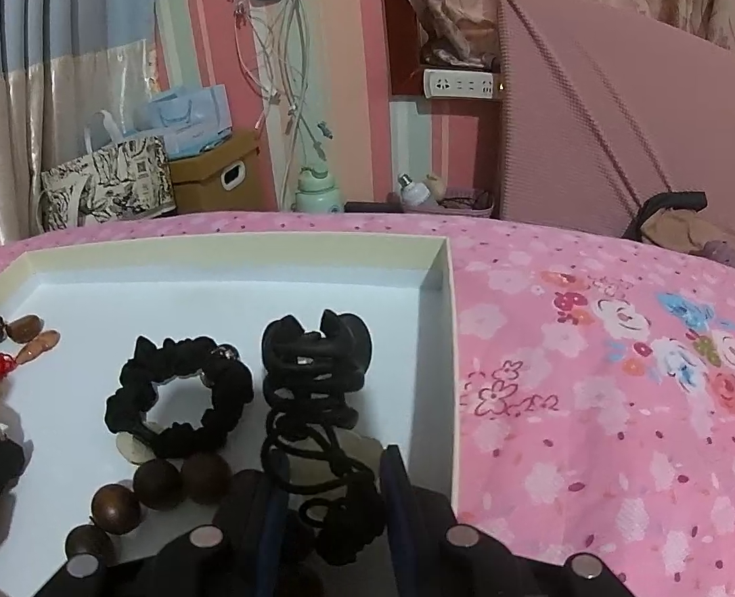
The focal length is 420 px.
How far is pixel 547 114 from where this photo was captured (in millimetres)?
685

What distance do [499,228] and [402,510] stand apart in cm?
24.6

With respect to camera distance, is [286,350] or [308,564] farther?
[286,350]

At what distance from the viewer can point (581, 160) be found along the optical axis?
0.709 meters

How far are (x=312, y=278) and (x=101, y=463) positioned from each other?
0.502ft

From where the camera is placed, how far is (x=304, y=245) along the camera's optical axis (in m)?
0.235

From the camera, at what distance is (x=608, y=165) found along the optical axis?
0.701m

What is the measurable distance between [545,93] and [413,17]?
0.308 metres

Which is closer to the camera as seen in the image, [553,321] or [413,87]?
[553,321]

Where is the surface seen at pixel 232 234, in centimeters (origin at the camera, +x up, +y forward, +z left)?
(3.9, 23.7, 7.9)

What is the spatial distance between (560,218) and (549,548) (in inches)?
30.72

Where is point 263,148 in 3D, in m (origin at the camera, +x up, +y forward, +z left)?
(0.364, 0.934, 0.240)

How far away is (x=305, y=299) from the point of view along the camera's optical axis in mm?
233

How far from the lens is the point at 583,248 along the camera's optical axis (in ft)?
0.888

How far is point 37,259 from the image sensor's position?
0.856 ft

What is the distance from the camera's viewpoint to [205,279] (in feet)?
0.826

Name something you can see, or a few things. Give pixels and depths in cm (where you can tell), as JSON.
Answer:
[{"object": "cardboard box", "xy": [216, 175], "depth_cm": 76.9}, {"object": "pink floral bedspread", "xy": [635, 413], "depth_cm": 14.6}, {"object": "bead bracelet", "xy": [154, 494]}]

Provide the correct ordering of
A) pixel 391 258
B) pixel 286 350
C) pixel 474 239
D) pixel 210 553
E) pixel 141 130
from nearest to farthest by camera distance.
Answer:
pixel 210 553 < pixel 286 350 < pixel 391 258 < pixel 474 239 < pixel 141 130
